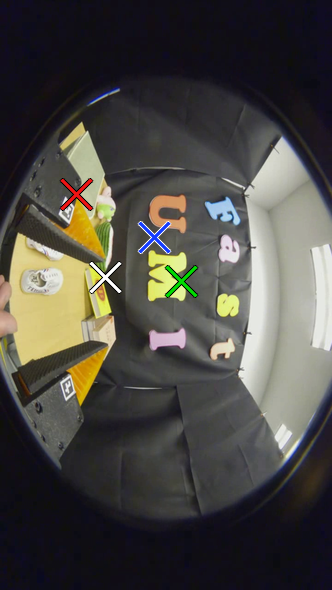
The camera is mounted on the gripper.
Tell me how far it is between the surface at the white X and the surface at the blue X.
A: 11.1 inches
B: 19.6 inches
B
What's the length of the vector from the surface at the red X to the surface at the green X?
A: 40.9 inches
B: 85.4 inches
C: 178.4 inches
A
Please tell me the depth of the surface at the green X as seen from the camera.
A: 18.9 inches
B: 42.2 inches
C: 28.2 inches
B
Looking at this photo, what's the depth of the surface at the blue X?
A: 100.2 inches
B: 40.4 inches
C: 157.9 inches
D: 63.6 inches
B
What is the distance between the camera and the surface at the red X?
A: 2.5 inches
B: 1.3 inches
A
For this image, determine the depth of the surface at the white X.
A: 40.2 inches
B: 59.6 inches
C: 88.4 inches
A
